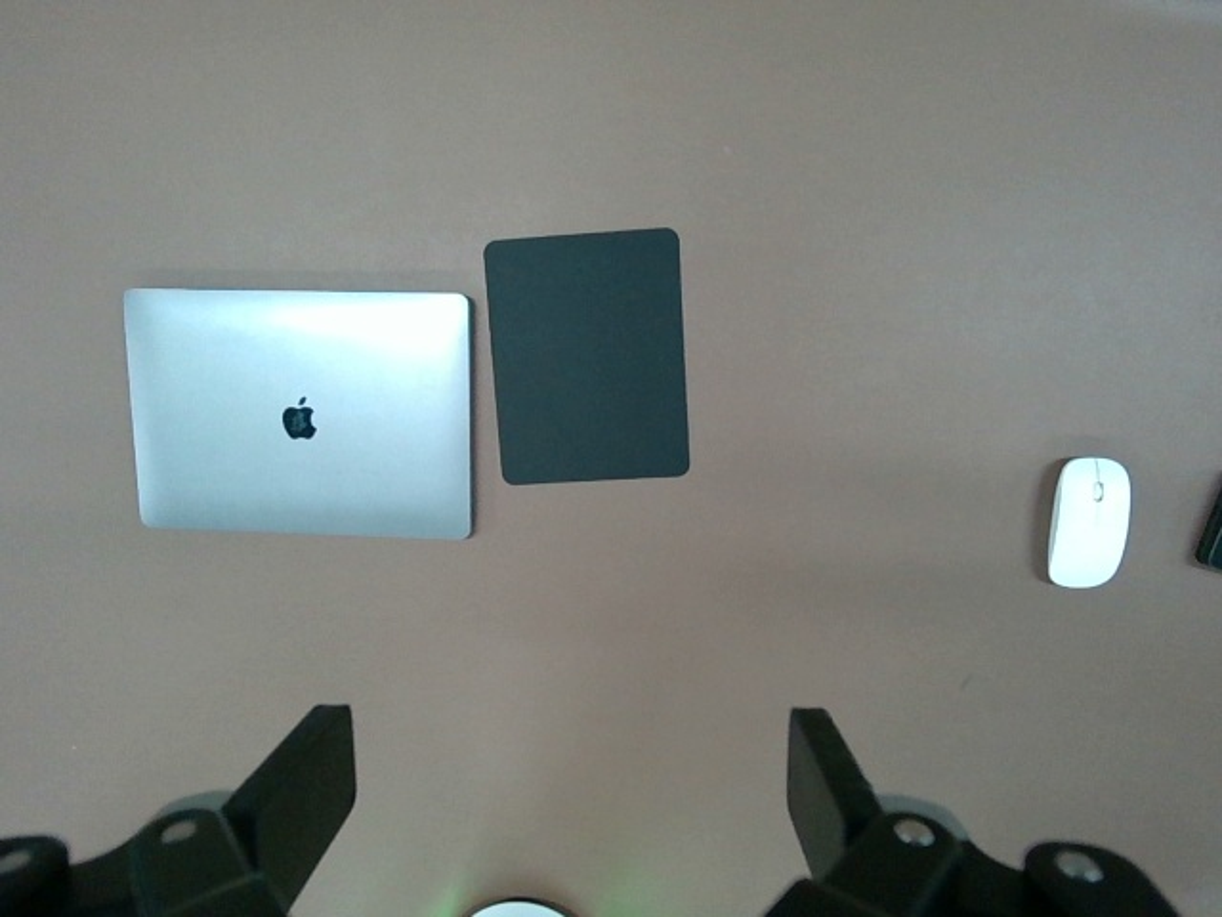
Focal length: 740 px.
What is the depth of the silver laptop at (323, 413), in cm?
66.8
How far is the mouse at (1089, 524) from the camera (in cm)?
63.8
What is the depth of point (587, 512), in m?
0.651
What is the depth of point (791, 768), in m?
0.155
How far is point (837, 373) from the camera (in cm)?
62.4
